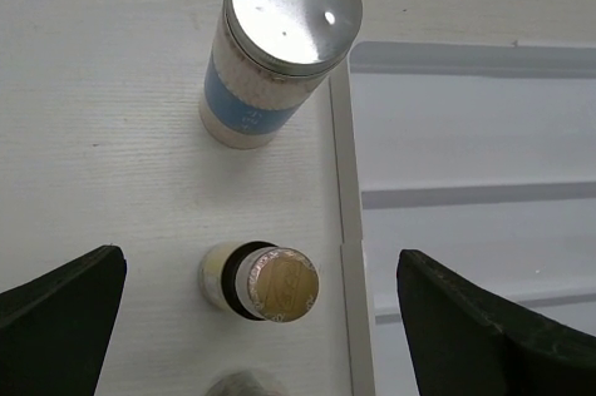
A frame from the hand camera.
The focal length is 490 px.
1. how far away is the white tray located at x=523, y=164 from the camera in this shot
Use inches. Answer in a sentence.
It's 15.2 inches away.
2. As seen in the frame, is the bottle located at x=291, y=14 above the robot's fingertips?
Yes.
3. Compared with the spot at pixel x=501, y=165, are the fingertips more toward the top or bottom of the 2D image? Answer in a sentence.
The fingertips are nearer the bottom of the 2D image than the spot at pixel x=501, y=165.
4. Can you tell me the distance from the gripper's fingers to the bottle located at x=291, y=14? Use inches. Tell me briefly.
Something like 4.2 inches.
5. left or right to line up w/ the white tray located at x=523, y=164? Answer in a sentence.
That's right.
